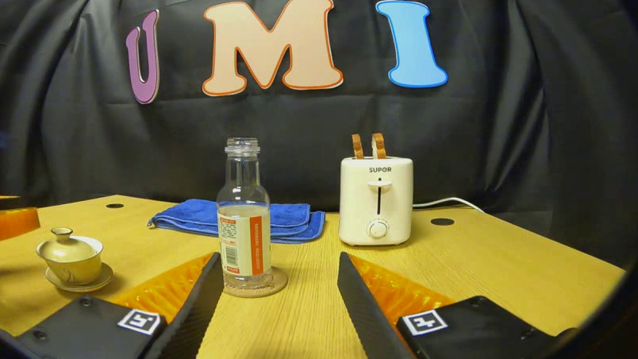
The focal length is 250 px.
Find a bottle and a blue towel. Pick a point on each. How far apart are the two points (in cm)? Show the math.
Bottle: pixel (244, 219), depth ≈ 24.8 cm
Blue towel: pixel (297, 225), depth ≈ 46.5 cm
Gap across the image ≈ 10.7 cm
Depth gap = 46.5 - 24.8 = 21.7 cm
Distance = √(gap across the image² + depth gap²) = √(10.7² + 21.7²) = 24.2 cm
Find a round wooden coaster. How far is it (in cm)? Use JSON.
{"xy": [280, 277], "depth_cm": 28.7}
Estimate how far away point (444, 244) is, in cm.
34.6
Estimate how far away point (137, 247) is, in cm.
35.7
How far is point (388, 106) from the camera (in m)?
0.574
